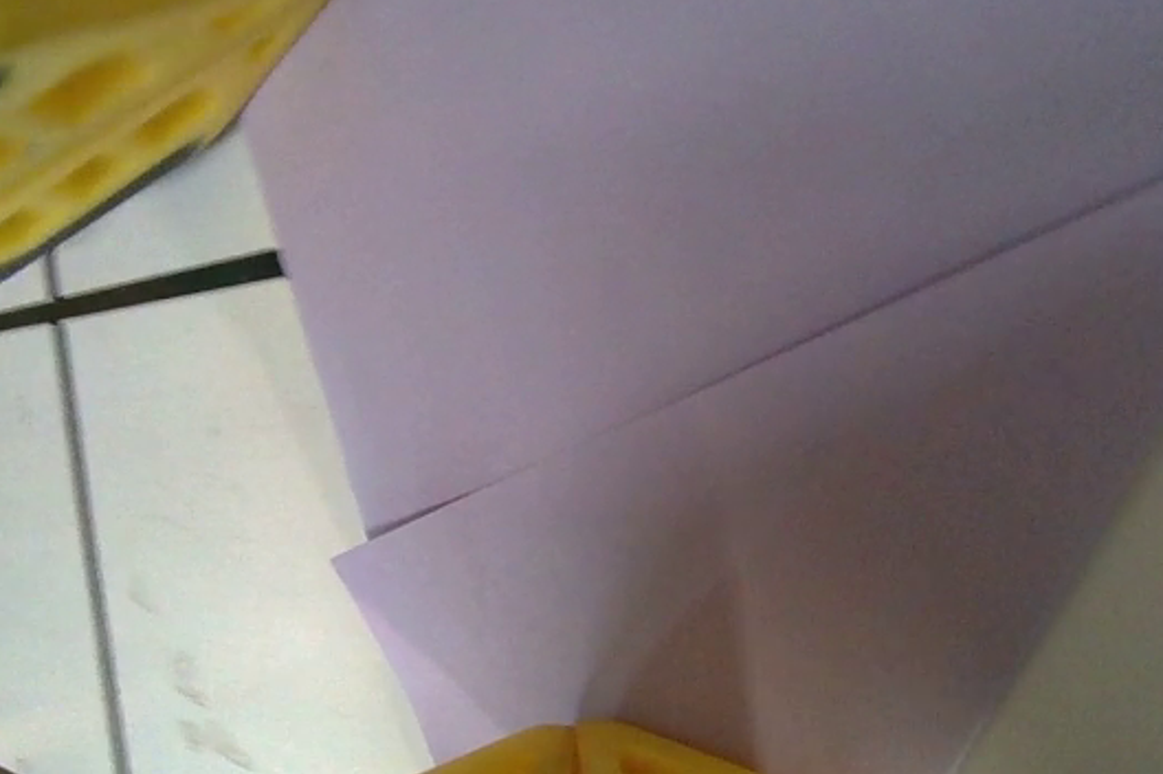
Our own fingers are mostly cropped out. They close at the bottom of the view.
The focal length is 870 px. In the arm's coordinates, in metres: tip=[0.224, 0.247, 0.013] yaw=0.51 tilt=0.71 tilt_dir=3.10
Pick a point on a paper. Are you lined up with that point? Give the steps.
Paper: at (777, 242)
Where the gripper would land if it went straight down: (591, 758)
Gap right in the image ≈ 0.022 m
Gap up in the image ≈ 0.053 m
Image right, in the arm's axes = (cos(yaw), sin(yaw)) = (cos(0.51), sin(0.51)) = (0.873, 0.488)
Image up, in the arm's axes = (-sin(yaw), cos(yaw)) = (-0.488, 0.873)
Move = gap right × image right + gap up × image up = 0.022 × (0.873, 0.488) + 0.053 × (-0.488, 0.873) = (-0.007, 0.057) m
Goal = tip + move = (0.224, 0.247) + (-0.007, 0.057) = (0.217, 0.304) m
Length of the move = √((-0.007)² + 0.057²) = 0.057 m
Lined up (within 0.02 m)? 0.057 ≥ 0.02, so no
